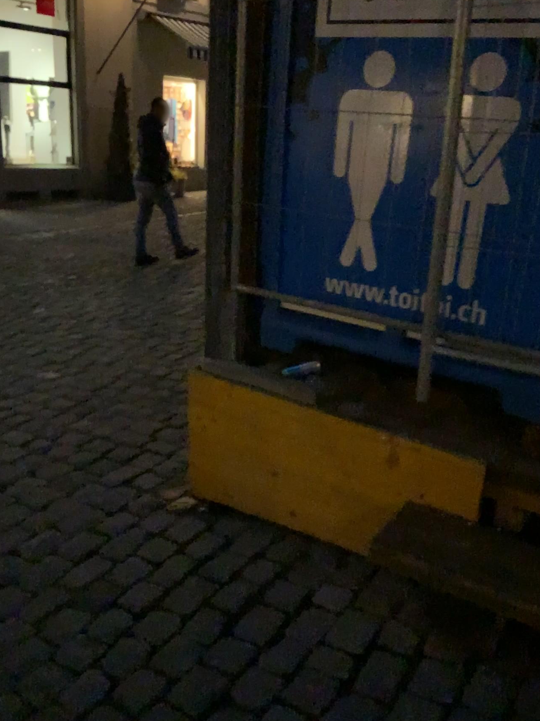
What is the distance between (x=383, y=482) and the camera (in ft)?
6.82

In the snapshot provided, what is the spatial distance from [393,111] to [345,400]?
2.99ft

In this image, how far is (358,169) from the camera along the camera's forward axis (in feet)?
6.72

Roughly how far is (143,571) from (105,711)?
53 centimetres

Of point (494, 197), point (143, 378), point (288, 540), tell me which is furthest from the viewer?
point (143, 378)

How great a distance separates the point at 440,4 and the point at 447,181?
0.47 m

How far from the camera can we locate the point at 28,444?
3066 mm

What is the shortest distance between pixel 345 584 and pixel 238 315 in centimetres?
102

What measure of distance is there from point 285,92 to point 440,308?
33.2 inches

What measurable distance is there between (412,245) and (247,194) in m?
0.69

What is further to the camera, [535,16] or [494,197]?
[494,197]

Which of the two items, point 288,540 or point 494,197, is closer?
point 494,197

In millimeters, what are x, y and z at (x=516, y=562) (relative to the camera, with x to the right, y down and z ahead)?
(627, 512, 1730)

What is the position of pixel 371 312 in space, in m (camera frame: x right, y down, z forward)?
(0.32, -0.15, 2.14)

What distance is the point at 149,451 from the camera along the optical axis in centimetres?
301

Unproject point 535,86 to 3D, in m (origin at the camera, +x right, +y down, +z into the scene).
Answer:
(0.68, -0.70, 1.71)

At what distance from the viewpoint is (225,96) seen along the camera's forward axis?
2166mm

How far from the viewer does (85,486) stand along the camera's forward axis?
271cm

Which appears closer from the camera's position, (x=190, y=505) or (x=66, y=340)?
(x=190, y=505)

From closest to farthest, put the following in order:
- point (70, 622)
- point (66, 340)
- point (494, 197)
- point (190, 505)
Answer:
1. point (494, 197)
2. point (70, 622)
3. point (190, 505)
4. point (66, 340)

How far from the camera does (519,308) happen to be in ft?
6.17

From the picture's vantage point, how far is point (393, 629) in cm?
189

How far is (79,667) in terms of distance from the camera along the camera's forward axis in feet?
5.95
